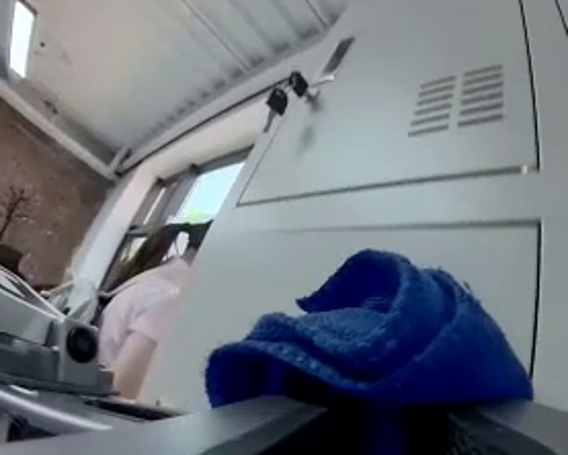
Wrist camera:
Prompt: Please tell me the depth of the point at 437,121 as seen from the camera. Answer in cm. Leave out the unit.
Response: 18.0

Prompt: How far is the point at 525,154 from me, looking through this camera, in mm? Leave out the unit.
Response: 122

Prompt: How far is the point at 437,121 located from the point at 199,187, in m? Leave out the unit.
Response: 2.689

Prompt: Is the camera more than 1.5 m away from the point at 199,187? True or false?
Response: true

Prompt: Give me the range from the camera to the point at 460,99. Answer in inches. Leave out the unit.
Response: 6.9

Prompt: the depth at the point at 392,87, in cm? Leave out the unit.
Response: 24.0

